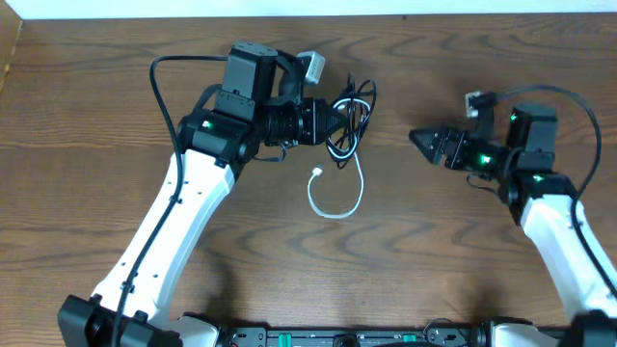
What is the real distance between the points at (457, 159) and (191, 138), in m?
0.428
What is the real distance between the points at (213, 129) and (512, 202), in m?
0.410
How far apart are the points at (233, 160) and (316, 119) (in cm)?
15.0
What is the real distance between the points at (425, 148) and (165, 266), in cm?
47.4
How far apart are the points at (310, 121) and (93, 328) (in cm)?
35.2
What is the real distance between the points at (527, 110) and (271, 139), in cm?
36.7
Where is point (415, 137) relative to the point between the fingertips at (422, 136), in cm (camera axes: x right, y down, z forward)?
-2.1, 0.5, -3.8
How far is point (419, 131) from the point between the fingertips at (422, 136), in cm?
4.6
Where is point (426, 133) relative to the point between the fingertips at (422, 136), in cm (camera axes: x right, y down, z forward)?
-0.8, 0.0, -5.6
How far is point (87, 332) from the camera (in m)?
0.438
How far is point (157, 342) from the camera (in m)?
0.408
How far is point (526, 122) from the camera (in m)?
0.615
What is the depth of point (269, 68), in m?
0.530
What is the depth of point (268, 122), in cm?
57.1
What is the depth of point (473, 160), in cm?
69.9
